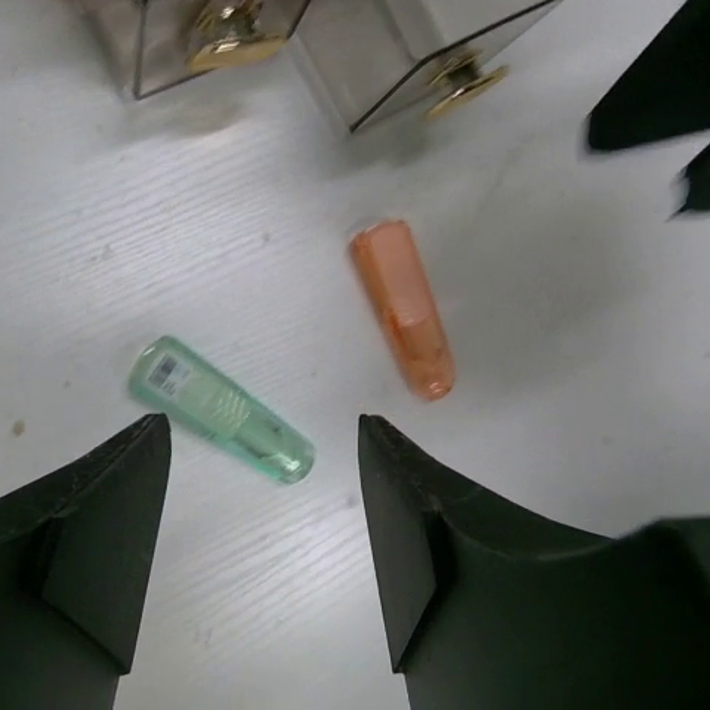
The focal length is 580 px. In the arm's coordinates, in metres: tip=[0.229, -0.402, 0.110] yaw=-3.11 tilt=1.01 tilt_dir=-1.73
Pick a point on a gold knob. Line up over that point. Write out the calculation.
Gold knob: pixel (230, 37)
Spot straight below the gripper: (202, 424)
Offset right in the image: about 0.001 m
Offset up in the image: about 0.140 m
Image right, in the arm's axes = (cos(yaw), sin(yaw)) = (cos(-3.11), sin(-3.11)) = (-1.000, -0.032)
Image up, in the arm's axes = (-sin(yaw), cos(yaw)) = (0.032, -1.000)
Move = offset right * image right + offset up * image up = 0.001 * (-1.000, -0.032) + 0.140 * (0.032, -1.000) = (0.003, -0.140) m
Target = tip + move = (0.229, -0.402) + (0.003, -0.140) = (0.232, -0.542) m
Distance to move = sqrt(0.003^2 + (-0.140)^2) = 0.140 m
Lined up to begin with (within 0.02 m)? 0.140 >= 0.02, so no
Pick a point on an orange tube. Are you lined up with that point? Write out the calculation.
Orange tube: pixel (385, 252)
Spot straight below the gripper: (202, 424)
Offset right in the image: about 0.080 m
Offset up in the image: about 0.076 m
Image right, in the arm's axes = (cos(yaw), sin(yaw)) = (cos(-3.11), sin(-3.11)) = (-1.000, -0.032)
Image up, in the arm's axes = (-sin(yaw), cos(yaw)) = (0.032, -1.000)
Move = offset right * image right + offset up * image up = 0.080 * (-1.000, -0.032) + 0.076 * (0.032, -1.000) = (-0.078, -0.079) m
Target = tip + move = (0.229, -0.402) + (-0.078, -0.079) = (0.151, -0.481) m
Distance to move = sqrt((-0.078)^2 + (-0.079)^2) = 0.111 m
Lined up (within 0.02 m)? 0.111 >= 0.02, so no
